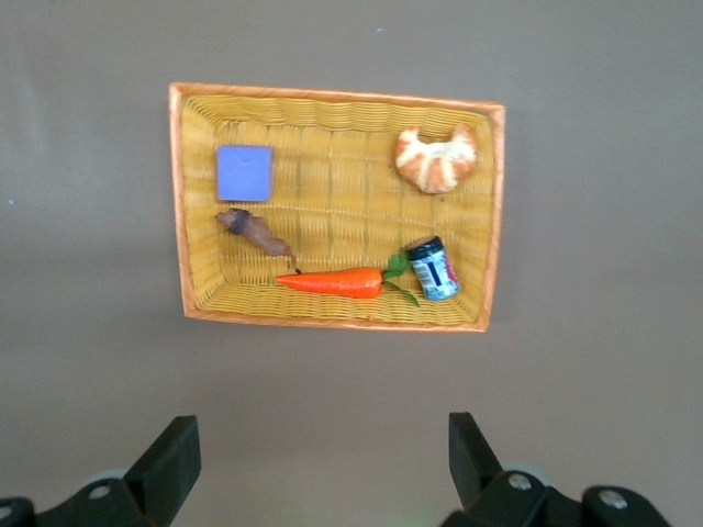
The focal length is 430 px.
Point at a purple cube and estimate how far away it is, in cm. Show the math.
Pixel: (243, 165)
Edges: (244, 146), (244, 200)
Span in the image = 200 - 146 = 54 px
True span: about 6.3 cm
Depth = focal length * true span / span in the image = 430 * 6.3 / 54 = 50.2 cm
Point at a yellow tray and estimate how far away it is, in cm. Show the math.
Pixel: (343, 208)
Edges: (174, 201), (501, 218)
Span in the image = sqrt((501 - 174)^2 + (218 - 201)^2) = 327 px
True span: about 39.8 cm
Depth = focal length * true span / span in the image = 430 * 39.8 / 327 = 52.3 cm
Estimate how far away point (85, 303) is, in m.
0.598
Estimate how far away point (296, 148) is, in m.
0.560
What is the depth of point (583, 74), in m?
0.556
